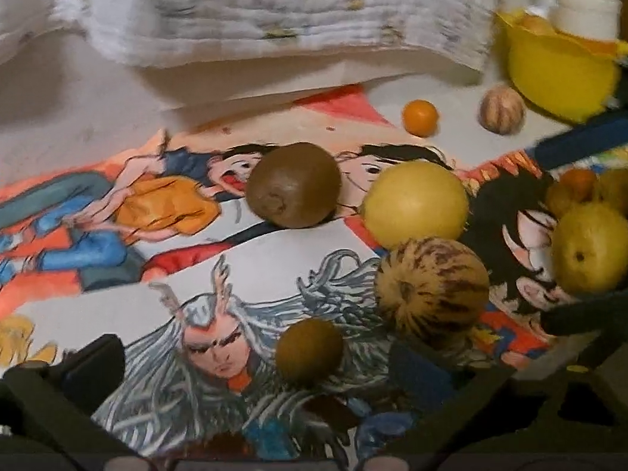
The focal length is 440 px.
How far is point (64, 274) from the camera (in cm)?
24.3
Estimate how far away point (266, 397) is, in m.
0.178
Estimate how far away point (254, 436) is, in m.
0.160
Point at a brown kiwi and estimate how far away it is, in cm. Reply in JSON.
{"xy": [293, 189], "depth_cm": 25.2}
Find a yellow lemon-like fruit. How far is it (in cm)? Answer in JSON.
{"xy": [416, 199], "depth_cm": 22.4}
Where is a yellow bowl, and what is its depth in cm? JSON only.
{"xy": [568, 76], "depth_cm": 35.5}
